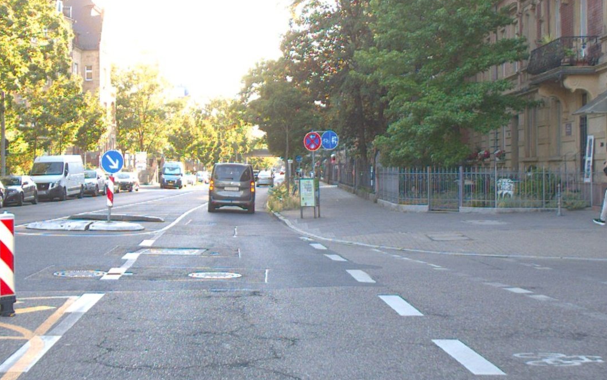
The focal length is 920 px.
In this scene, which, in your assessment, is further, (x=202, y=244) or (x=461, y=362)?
(x=202, y=244)

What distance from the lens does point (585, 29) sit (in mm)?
30441

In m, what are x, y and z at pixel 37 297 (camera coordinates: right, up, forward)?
(-3.19, -1.23, 10.92)

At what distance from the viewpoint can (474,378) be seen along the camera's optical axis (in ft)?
22.9

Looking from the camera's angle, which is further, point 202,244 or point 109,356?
point 202,244

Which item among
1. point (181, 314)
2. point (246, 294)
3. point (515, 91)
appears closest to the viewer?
point (181, 314)

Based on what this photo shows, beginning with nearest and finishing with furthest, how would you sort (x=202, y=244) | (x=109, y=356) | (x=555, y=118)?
(x=109, y=356), (x=202, y=244), (x=555, y=118)

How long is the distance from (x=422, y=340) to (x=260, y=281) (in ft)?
15.5

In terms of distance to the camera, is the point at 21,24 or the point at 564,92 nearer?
the point at 564,92

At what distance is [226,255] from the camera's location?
16804 mm

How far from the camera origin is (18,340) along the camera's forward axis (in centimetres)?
819

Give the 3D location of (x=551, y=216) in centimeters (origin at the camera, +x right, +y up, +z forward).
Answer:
(692, -69, 2615)

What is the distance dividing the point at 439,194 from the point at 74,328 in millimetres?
27797

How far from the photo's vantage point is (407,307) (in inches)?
411

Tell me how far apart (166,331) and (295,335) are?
4.10 feet

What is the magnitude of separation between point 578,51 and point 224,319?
24.2 metres

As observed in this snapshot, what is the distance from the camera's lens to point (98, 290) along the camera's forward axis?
1177 cm

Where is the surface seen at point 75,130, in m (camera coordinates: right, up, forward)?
(-15.15, 3.73, 60.38)

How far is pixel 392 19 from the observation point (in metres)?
33.0

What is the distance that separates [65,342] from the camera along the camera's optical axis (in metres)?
8.17

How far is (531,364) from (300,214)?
25.5 meters

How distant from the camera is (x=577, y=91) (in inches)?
1225

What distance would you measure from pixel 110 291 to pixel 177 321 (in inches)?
105
